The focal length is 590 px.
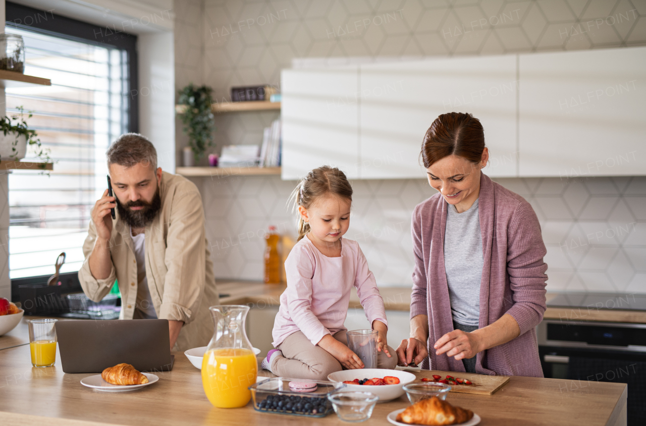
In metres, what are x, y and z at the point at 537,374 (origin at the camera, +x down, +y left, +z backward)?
(0.49, -0.65, -1.77)

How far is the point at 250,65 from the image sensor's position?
12.9 ft

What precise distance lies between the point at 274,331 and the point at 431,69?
202 centimetres

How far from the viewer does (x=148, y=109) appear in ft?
12.6

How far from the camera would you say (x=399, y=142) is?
3.19 m

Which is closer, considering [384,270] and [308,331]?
[308,331]

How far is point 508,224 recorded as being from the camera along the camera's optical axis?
5.68 ft

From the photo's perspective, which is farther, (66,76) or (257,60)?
(257,60)

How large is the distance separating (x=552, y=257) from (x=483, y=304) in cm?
177

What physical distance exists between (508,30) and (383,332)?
240 centimetres

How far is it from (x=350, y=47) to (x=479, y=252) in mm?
2213

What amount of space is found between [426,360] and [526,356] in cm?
32

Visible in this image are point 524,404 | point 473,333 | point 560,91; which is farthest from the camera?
point 560,91

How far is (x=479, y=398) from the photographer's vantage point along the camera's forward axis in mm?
1357

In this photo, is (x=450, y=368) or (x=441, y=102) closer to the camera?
(x=450, y=368)

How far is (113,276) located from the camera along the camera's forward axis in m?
2.20

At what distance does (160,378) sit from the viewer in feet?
5.11

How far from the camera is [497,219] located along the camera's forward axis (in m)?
1.75

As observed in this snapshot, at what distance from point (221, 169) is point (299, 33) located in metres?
1.01

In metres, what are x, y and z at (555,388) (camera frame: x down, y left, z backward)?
(0.43, -0.57, -1.44)

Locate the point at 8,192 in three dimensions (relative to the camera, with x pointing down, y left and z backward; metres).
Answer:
(-0.10, 1.48, -2.76)

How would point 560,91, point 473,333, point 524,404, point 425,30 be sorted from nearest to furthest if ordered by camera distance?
point 524,404 < point 473,333 < point 560,91 < point 425,30

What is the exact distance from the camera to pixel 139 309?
2.26m
